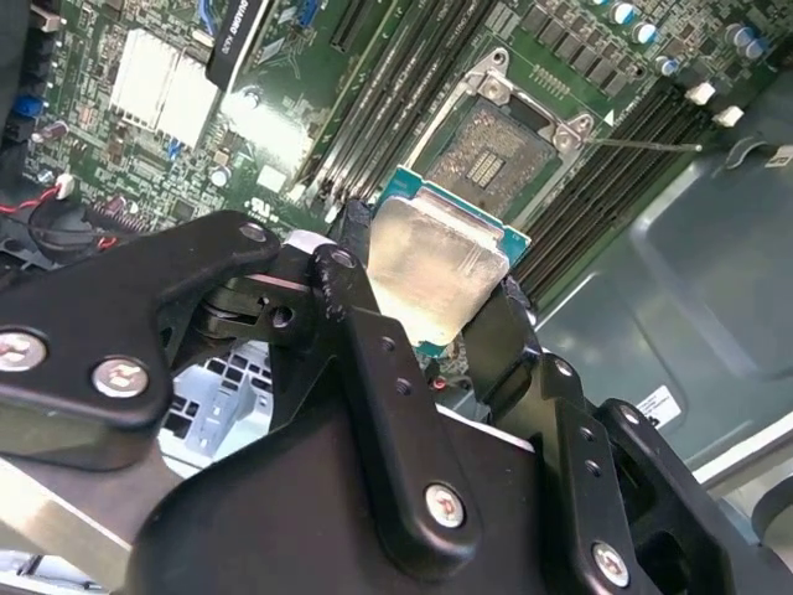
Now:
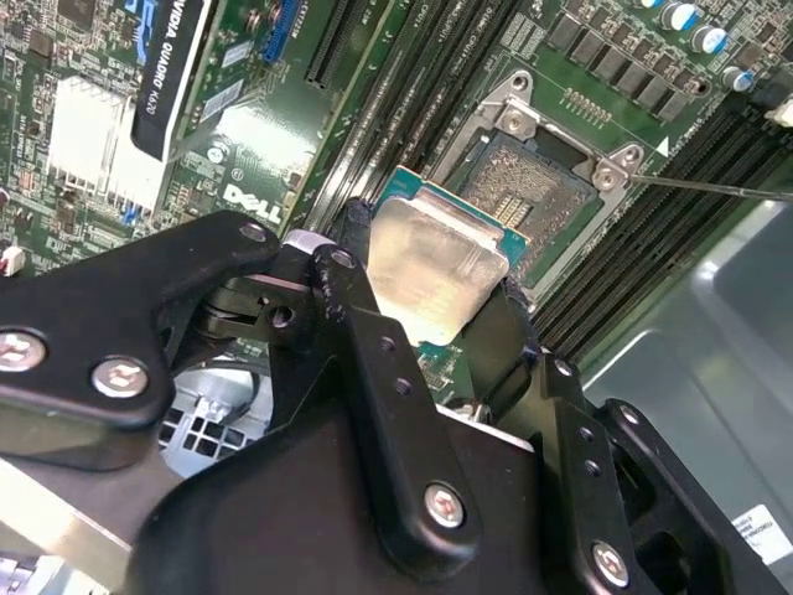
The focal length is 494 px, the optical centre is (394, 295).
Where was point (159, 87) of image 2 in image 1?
[233, 33]
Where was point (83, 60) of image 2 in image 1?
[148, 15]
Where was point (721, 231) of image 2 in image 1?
[655, 190]
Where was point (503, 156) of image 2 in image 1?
[483, 117]
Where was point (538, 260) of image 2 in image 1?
[508, 208]
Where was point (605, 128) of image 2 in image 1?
[564, 99]
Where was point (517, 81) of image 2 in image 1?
[496, 56]
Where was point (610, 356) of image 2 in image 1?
[564, 296]
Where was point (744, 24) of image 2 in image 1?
[670, 23]
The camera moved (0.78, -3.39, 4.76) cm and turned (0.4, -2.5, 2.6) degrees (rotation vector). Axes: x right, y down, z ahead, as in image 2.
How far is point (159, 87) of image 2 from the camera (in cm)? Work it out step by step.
Same point in image 1: (233, 33)
Lens distortion: small
Without the rotation = (233, 33) rotated by (-0.4, 2.5, -2.6) degrees = (246, 48)
Disparity in x = 246 - 159 = 87 px
Pixels from centre = 246 - 394 = -148 px
Depth = (focal length * move right - pixels from centre * move ahead) / disparity = (494 * 0.78 - (-148) * 4.76) / 87 = (385.32 - (-704.48)) / 87 = 1089.8 / 87 = 12.5 cm
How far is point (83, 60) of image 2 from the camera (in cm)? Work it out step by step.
Same point in image 1: (148, 15)
Lens distortion: small
Without the rotation = (148, 15) rotated by (-0.4, 2.5, -2.6) degrees = (163, 36)
Disparity in x = 163 - 83 = 80 px
Pixels from centre = 163 - 394 = -231 px
Depth = (focal length * move right - pixels from centre * move ahead) / disparity = (494 * 0.78 - (-231) * 4.76) / 80 = (385.32 - (-1099.56)) / 80 = 1484.88 / 80 = 18.6 cm
